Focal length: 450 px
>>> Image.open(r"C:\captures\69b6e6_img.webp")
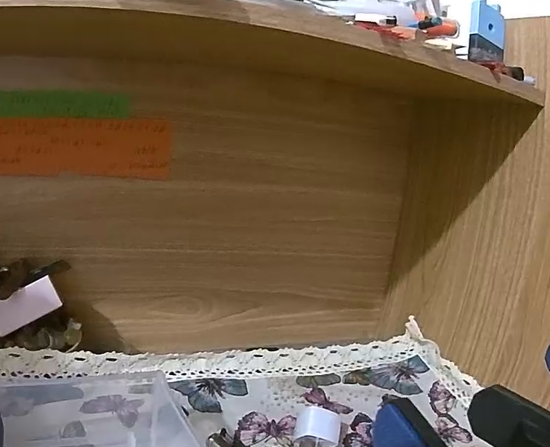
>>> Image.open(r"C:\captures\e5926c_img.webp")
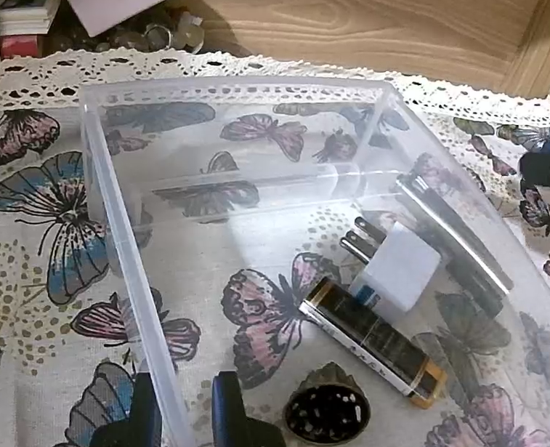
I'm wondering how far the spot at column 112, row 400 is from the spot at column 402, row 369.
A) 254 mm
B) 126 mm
B

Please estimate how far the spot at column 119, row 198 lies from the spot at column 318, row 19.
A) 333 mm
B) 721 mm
A

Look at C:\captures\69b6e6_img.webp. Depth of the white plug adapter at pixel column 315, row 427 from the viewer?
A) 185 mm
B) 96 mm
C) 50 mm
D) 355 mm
D

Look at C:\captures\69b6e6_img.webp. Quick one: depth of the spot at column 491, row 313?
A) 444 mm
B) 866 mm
A

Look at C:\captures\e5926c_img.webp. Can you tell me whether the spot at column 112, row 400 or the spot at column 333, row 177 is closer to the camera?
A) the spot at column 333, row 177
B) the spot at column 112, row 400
B

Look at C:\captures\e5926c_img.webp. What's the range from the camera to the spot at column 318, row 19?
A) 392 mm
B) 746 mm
A

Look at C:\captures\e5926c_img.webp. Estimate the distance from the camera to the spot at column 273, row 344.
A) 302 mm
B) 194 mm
B

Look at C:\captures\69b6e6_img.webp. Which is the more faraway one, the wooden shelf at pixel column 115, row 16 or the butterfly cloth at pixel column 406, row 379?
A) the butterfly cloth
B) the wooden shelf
A

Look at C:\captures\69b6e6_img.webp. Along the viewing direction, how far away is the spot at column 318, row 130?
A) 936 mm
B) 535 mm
B

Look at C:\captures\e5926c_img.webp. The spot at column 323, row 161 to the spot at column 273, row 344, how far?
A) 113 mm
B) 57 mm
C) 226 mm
A

